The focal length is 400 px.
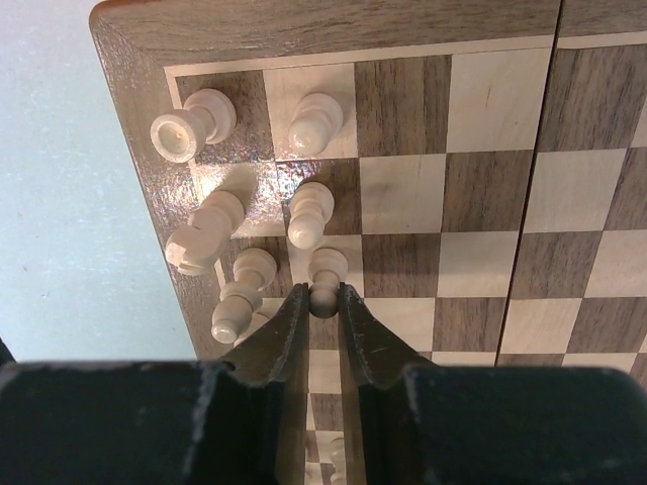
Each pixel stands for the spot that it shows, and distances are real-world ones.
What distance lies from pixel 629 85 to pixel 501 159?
40 mm

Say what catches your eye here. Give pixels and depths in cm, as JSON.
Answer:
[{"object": "board", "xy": [303, 25], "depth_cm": 11.9}]

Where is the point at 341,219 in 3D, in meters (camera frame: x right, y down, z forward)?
(0.005, -0.010, 0.150)

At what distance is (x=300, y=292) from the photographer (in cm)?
12.8

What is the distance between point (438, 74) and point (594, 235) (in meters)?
0.08

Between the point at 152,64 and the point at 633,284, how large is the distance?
0.636 ft

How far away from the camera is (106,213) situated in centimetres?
18.9

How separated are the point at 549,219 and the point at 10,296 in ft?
0.91

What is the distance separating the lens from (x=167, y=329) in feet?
0.74

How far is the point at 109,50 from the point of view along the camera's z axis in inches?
5.05

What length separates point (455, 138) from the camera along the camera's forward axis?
13.1 centimetres

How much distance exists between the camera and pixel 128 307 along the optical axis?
219 mm

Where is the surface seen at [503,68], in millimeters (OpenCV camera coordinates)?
(53, -54, 119)

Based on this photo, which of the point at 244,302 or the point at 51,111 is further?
the point at 51,111

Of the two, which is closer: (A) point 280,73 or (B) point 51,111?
(A) point 280,73

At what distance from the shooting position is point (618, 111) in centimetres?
12.2

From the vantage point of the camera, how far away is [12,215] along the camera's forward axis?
195mm

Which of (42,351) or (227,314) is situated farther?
(42,351)
